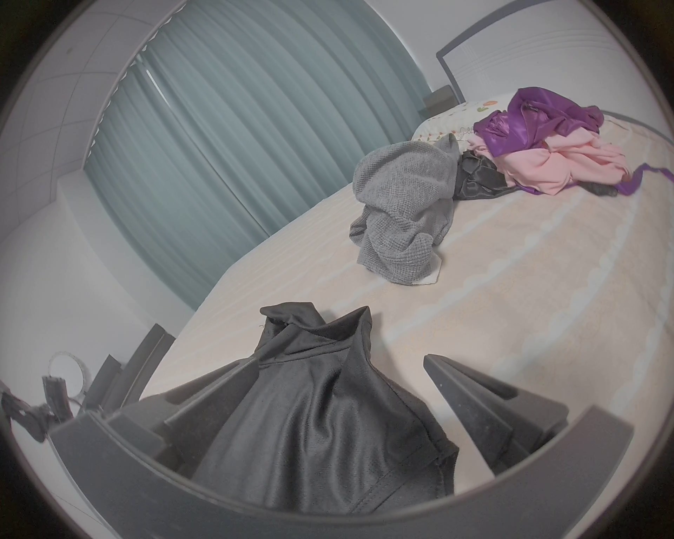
> Depth of the surface at 321,139 from the viewer (centimetres)?
110.5 cm
> I want the one farther from the camera, the surface at 355,202 or the surface at 193,213.
the surface at 193,213
> How distant is the surface at 281,171 from the surface at 321,139 (centimetres)?
37.2 cm
> How far apart, point to point, are the surface at 440,340 and the surface at 460,129 (centimetres)?
73.0 cm
> Work out how far the surface at 193,213 is from the surface at 297,201. I need it in centimetres.
98.2 cm
> Could you estimate how far the surface at 460,129 is from the camera (centimetres)?
45.8 cm
